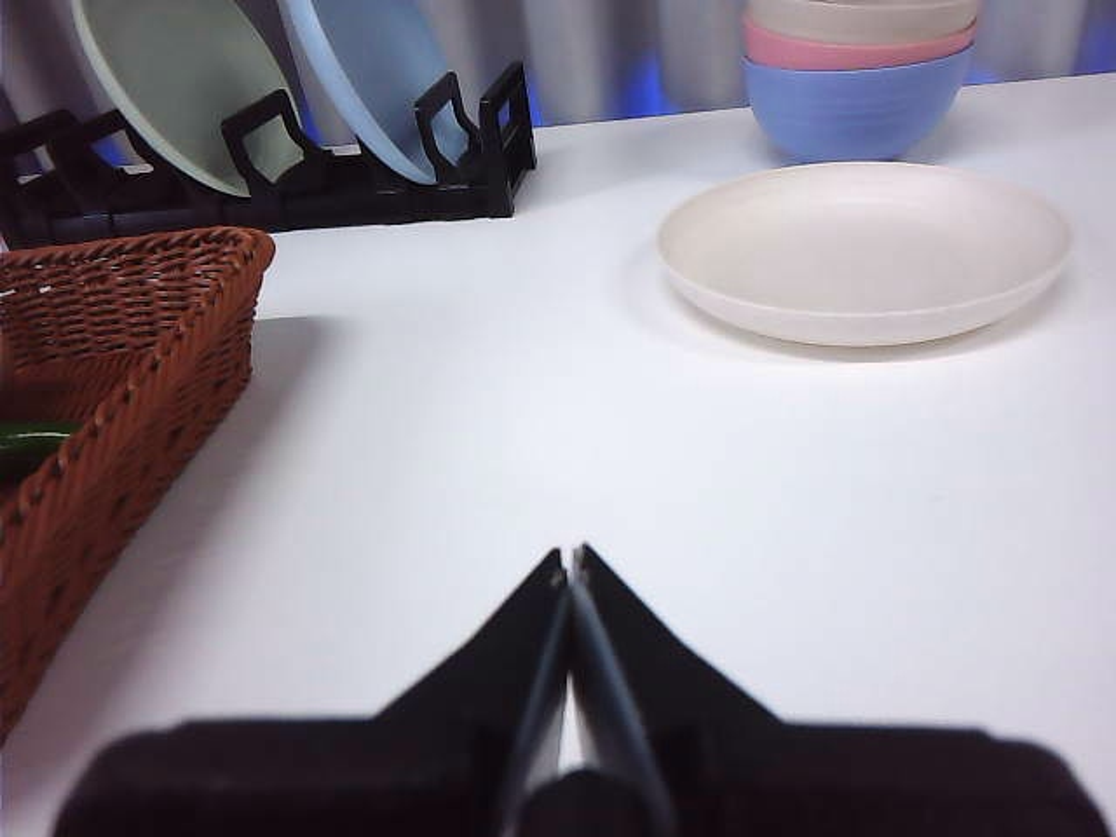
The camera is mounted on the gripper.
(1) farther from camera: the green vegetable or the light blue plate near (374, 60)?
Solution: the light blue plate
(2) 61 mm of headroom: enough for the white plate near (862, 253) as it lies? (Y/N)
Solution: Y
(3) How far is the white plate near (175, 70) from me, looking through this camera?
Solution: 580 mm
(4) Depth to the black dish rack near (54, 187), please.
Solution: 638 mm
